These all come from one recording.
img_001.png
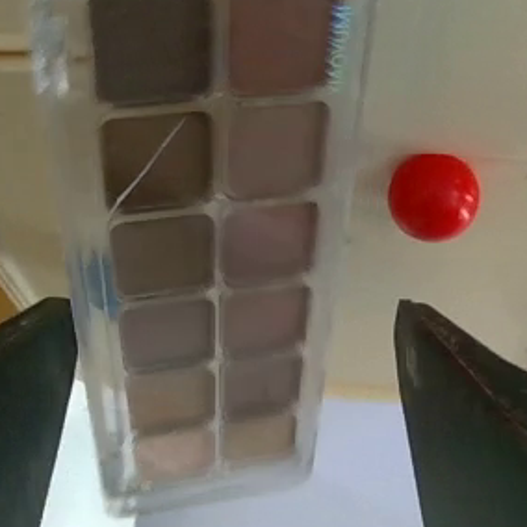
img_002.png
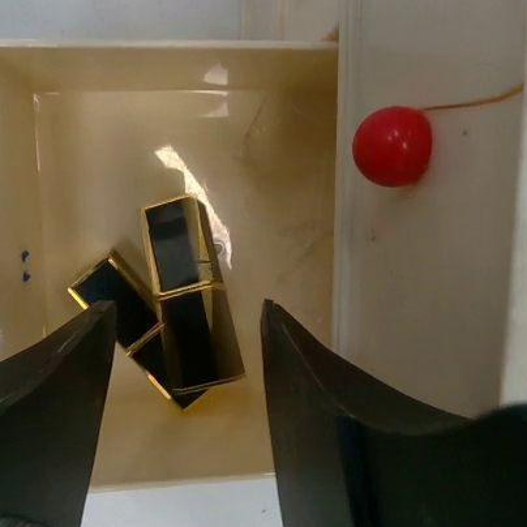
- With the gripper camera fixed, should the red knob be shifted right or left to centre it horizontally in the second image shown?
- Left.
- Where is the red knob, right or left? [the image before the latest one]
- Right.
